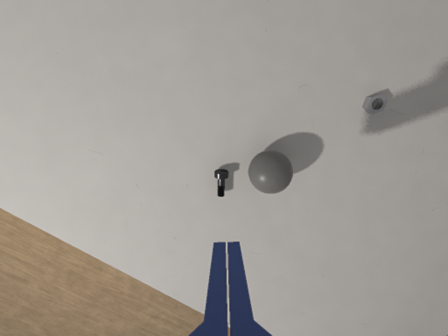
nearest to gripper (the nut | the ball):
The ball.
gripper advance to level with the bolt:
10.3 centimeters.
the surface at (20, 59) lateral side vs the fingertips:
Left.
